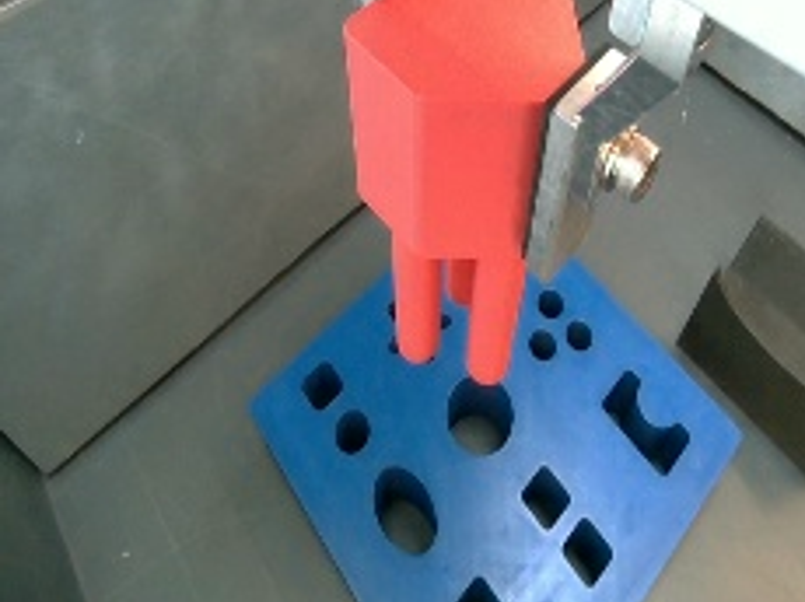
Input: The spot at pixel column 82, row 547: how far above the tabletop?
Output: Around 0 millimetres
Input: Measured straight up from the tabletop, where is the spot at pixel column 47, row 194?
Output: Around 101 millimetres
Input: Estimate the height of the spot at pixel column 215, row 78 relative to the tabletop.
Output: Around 101 millimetres
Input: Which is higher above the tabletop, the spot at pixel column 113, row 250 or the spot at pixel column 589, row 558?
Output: The spot at pixel column 113, row 250
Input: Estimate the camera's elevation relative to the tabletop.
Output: Around 376 millimetres
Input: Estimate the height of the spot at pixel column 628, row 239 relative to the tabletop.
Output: Around 0 millimetres
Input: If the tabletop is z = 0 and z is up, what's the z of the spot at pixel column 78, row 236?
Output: Around 79 millimetres
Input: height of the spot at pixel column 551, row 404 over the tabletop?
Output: Around 49 millimetres
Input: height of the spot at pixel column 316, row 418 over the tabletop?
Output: Around 50 millimetres
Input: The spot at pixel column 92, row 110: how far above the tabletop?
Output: Around 117 millimetres
